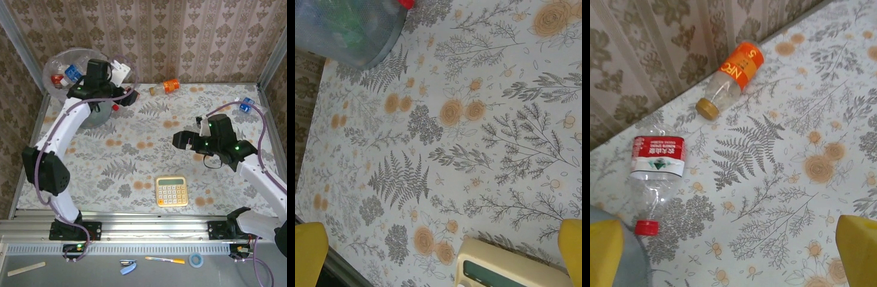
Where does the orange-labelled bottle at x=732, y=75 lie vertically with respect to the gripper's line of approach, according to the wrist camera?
up: 0.4 cm
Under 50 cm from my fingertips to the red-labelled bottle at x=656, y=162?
yep
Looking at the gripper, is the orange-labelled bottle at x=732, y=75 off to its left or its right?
right
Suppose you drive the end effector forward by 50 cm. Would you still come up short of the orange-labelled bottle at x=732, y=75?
nope
